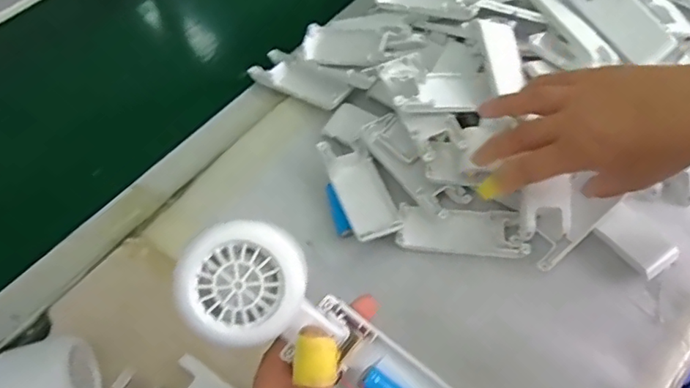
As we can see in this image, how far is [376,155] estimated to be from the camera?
452 millimetres

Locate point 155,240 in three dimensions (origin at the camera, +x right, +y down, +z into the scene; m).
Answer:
(-0.153, 0.039, 0.443)

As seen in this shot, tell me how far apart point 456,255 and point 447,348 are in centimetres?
7.5

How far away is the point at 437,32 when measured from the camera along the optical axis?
0.506 metres

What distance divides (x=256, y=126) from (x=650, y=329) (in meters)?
0.370

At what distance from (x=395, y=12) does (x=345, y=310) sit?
0.339 meters

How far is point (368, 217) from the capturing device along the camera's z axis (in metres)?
0.421

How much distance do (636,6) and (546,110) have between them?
19.4 centimetres

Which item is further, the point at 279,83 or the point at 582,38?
the point at 279,83

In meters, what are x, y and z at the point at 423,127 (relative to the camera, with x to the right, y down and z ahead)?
(0.066, -0.054, 0.445)

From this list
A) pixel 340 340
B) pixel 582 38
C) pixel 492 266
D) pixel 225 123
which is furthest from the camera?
pixel 225 123

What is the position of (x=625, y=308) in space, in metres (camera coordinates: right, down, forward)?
(0.212, 0.086, 0.380)

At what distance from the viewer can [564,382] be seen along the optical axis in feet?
1.178

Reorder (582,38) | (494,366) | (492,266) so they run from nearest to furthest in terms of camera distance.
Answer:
1. (494,366)
2. (492,266)
3. (582,38)

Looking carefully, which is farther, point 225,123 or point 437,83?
point 225,123

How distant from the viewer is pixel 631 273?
1.299 feet

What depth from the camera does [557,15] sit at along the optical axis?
469 mm

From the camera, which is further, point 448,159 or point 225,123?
point 225,123

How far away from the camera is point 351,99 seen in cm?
50.8

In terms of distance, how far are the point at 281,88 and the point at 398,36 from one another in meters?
0.120

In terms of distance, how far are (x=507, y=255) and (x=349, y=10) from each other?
32.0cm

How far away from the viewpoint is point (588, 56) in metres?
0.443

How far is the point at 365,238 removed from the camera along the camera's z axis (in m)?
0.409
